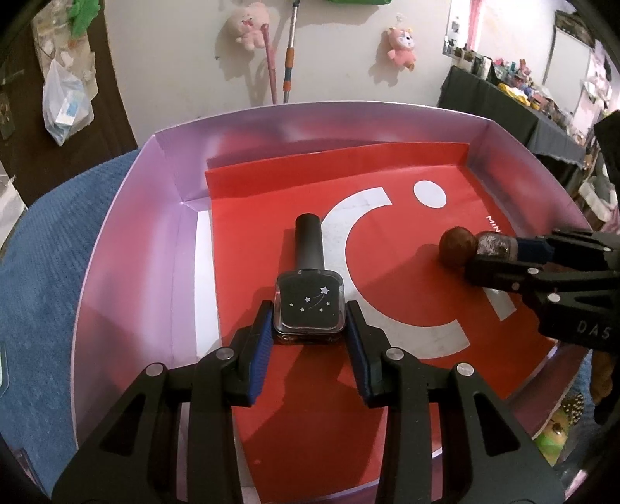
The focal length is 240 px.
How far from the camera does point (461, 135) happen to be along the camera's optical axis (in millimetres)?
184

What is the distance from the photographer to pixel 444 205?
181 millimetres

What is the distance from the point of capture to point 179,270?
0.462 ft

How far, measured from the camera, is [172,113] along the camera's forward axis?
0.932m

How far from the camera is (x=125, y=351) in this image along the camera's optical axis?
7.2 centimetres

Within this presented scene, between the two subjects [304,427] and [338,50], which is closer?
[304,427]

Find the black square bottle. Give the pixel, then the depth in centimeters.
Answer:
(309, 306), 10.9 centimeters

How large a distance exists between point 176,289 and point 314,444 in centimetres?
11.9

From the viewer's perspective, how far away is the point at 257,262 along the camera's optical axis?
5.76 inches

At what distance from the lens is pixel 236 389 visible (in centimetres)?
6.2

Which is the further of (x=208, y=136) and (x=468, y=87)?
(x=468, y=87)

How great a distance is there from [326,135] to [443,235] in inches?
4.37

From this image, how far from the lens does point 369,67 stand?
0.949m

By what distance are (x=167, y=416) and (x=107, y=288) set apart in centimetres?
5.6

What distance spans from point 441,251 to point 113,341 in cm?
18.7

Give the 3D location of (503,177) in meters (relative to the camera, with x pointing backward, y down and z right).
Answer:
(-0.180, -0.074, 0.204)

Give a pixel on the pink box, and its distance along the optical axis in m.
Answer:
[128,240], 0.094 m

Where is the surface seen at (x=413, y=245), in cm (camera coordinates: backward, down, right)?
(-15.7, -0.2, 7.4)

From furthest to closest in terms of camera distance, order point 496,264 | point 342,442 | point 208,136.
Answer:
point 208,136, point 496,264, point 342,442
